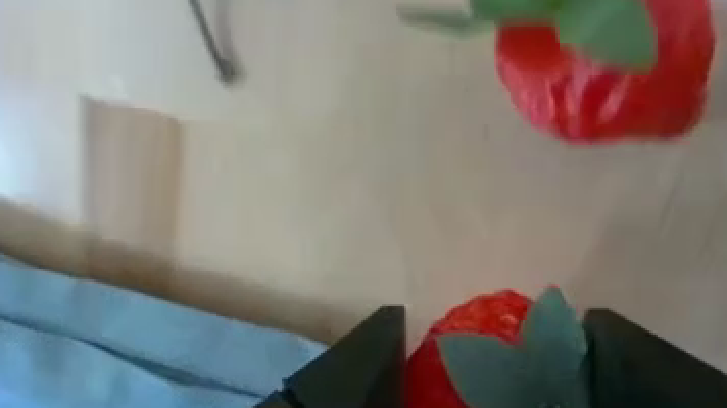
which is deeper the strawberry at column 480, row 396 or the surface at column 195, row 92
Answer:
The surface at column 195, row 92
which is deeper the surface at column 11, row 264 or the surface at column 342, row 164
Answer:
The surface at column 11, row 264
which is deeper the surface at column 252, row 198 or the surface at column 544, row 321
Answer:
The surface at column 252, row 198
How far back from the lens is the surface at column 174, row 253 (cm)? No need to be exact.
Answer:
15 centimetres
